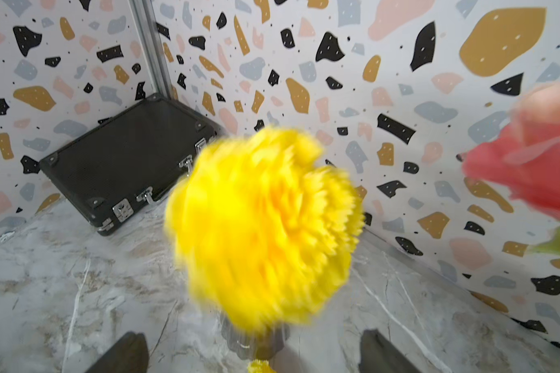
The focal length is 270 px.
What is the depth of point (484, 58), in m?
0.287
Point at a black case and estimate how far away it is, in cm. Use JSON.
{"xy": [113, 171], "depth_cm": 52.0}
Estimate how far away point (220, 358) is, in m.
0.392
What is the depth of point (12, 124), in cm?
49.0
